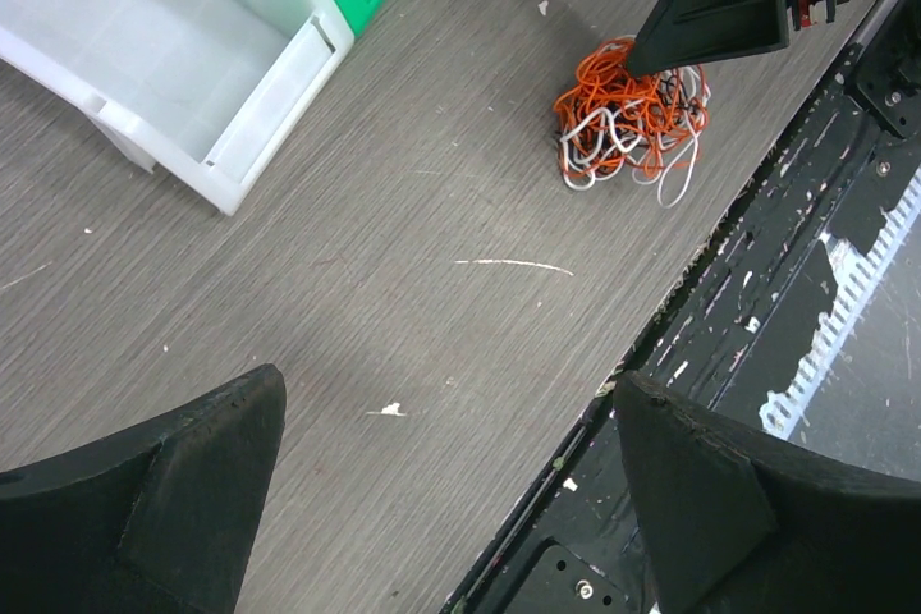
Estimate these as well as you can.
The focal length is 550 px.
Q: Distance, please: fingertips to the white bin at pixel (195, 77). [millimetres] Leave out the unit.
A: 258
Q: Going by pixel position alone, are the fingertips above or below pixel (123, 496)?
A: above
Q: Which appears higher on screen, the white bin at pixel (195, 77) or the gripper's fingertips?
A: the white bin at pixel (195, 77)
